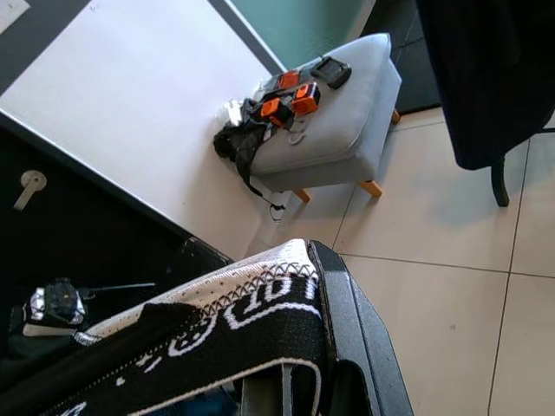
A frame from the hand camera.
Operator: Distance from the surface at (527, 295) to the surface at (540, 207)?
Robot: 23 cm.
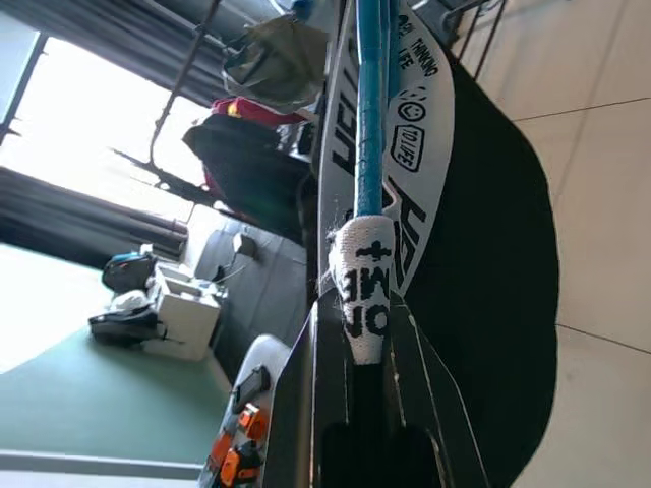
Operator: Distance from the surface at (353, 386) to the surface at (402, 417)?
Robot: 1 cm.
